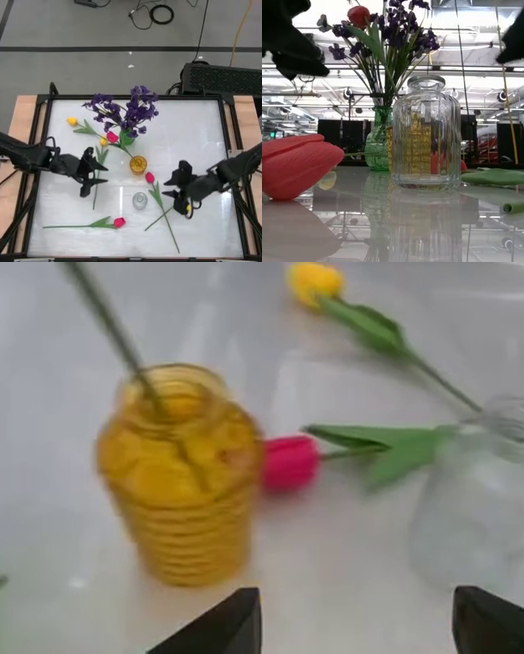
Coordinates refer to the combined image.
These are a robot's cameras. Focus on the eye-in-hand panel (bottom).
1. In the wrist camera image, what side-to-side and up-down translation aligns the tool tip with the yellow vase @ (180, 475)?
6.3 centimetres to the left, then 0.3 centimetres up
2. What forward advance puts the fingertips level with the yellow vase @ (180, 475)?
about 11.2 centimetres
